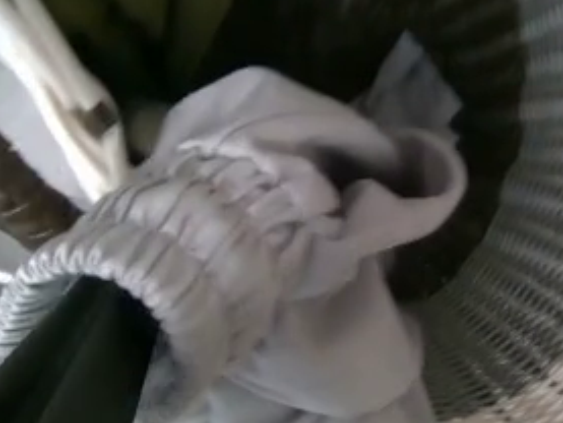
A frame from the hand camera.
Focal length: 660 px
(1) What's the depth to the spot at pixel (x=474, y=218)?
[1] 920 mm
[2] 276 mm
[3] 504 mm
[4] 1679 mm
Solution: 3
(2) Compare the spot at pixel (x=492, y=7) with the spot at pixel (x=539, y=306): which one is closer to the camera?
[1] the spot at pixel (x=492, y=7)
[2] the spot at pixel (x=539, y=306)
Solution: 2
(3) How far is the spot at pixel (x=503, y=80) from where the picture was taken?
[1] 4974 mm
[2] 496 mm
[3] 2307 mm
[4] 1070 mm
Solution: 2
